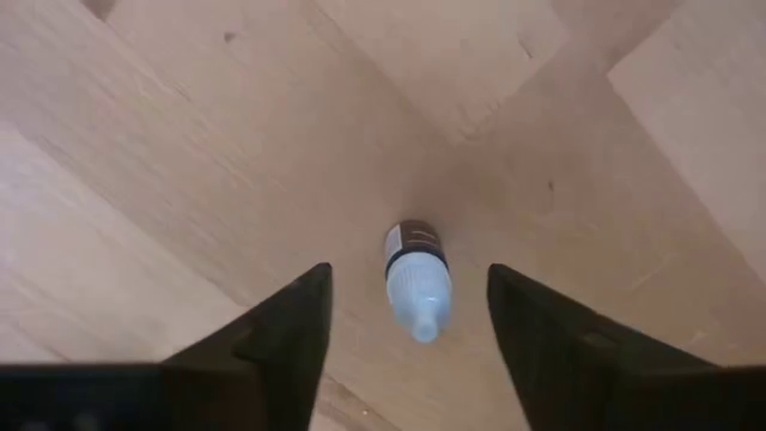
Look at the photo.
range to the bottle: 10 centimetres.
